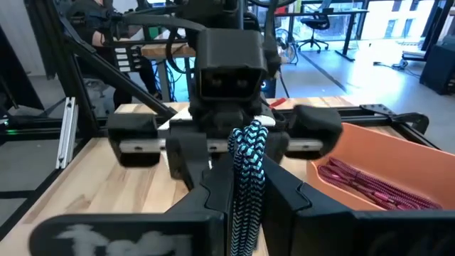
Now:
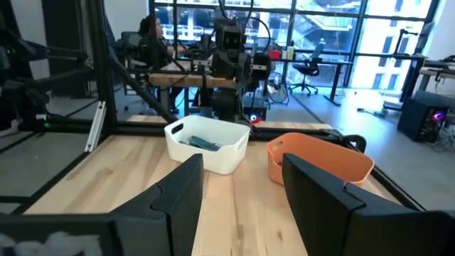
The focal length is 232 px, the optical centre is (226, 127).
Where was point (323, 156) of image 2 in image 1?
[384, 155]
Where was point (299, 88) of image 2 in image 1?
[308, 45]
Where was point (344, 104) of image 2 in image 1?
[358, 59]
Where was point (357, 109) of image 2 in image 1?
[374, 63]
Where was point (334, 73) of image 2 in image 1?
[345, 24]
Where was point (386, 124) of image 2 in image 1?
[406, 78]
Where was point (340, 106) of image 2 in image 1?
[354, 61]
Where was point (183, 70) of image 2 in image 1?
[179, 37]
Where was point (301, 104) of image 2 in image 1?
[312, 63]
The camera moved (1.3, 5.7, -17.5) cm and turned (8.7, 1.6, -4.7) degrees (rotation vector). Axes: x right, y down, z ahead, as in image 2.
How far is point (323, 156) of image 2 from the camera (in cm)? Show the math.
Same point in image 1: (384, 155)
Lens distortion: small
Without the rotation = (384, 155) rotated by (-8.7, -1.6, 4.7) degrees = (376, 204)
Parallax in x = 376 − 323 = 53 px
Pixels from centre = 376 − 226 = 150 px
Depth = (focal length × move right − pixels from centre × move ahead) / parallax = (232 × 1.3 − 150 × (-17.5)) / 53 = (301.6 − (-2625)) / 53 = 2926.6 / 53 = 55.2 cm
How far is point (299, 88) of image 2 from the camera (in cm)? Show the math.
Same point in image 1: (308, 45)
Lens distortion: small
Without the rotation = (308, 45) rotated by (-8.7, -1.6, 4.7) degrees = (303, 90)
Parallax in x = 303 − 299 = 4 px, too small to triangulate
Estimated depth ≈ 479.3 cm
